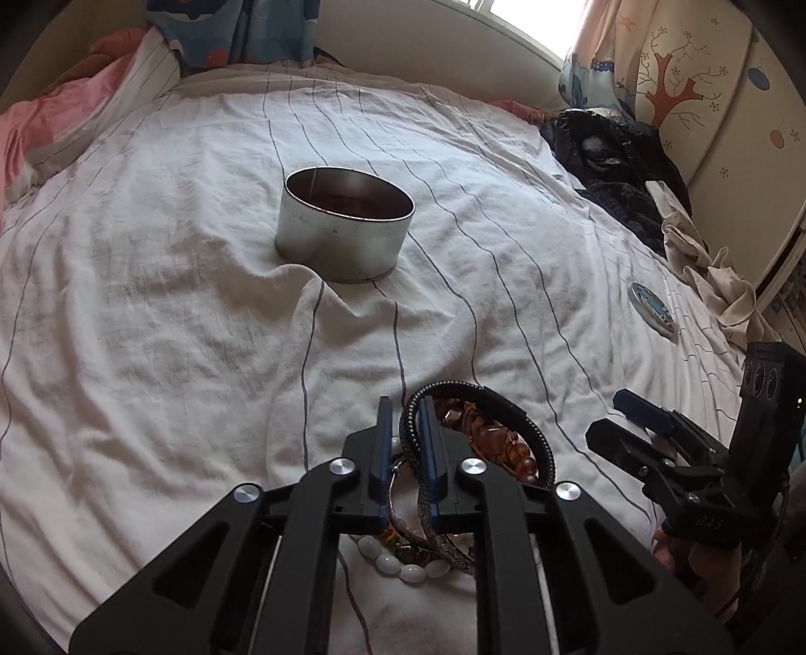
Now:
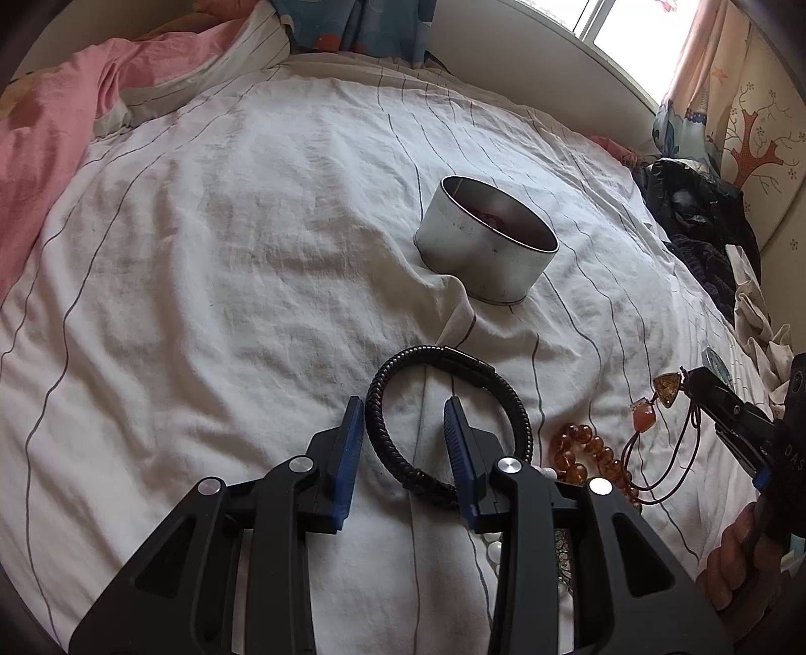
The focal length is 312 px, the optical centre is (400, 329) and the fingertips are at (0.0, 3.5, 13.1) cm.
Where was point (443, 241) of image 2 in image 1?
[292, 233]
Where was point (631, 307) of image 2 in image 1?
[524, 257]
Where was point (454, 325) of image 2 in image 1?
[299, 311]
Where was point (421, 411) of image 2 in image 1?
[271, 396]
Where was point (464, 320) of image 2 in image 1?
[309, 304]
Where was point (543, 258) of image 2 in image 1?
[390, 227]
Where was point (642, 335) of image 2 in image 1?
[540, 283]
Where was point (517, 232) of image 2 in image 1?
[381, 208]
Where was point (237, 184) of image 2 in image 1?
[115, 226]
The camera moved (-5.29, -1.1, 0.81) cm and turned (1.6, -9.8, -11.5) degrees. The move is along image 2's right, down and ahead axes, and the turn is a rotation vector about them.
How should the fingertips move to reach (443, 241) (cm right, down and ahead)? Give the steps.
In image 1: (292, 233)
Lens distortion: too large to triangulate
Depth by eye ≈ 19.1 cm
Right of the camera ≈ 2.7 cm
Down from the camera ≈ -5.6 cm
Offset = (right, down, depth) − fingertips = (2.7, -5.6, 19.1) − (0.0, 3.5, 13.1) = (2.7, -9.1, 6.0) cm
Between the fingers? no
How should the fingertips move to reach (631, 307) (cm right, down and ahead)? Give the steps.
In image 1: (524, 257)
Lens distortion: too large to triangulate
Depth by eye ≈ 24.3 cm
Right of the camera ≈ 22.7 cm
Down from the camera ≈ -2.1 cm
Offset = (right, down, depth) − fingertips = (22.7, -2.1, 24.3) − (0.0, 3.5, 13.1) = (22.7, -5.6, 11.2) cm
Between the fingers? no
